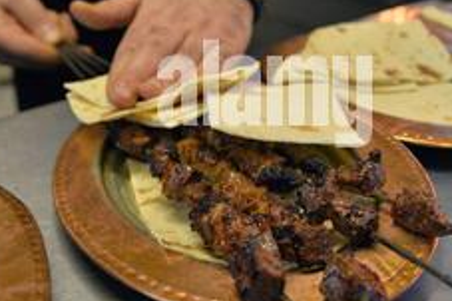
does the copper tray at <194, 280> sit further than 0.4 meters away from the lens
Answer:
yep
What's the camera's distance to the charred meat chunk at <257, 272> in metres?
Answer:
0.497 meters
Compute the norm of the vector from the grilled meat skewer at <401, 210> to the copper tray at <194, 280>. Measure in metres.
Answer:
0.162 meters
